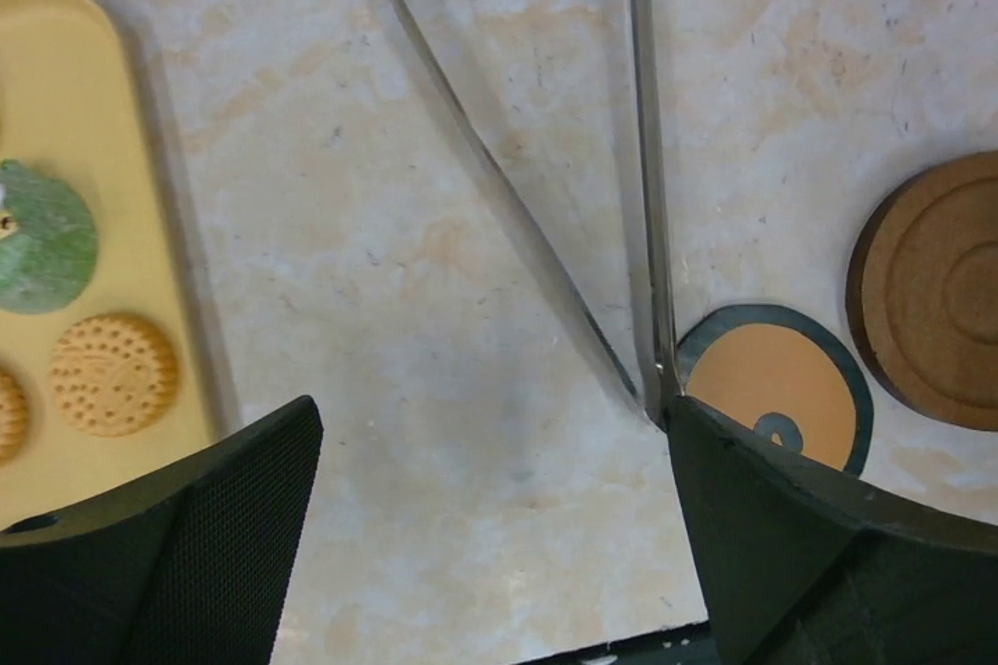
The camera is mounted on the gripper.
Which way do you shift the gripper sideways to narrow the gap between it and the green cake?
left
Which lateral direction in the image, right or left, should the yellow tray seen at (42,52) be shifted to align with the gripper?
right
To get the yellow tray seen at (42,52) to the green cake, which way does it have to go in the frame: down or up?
down
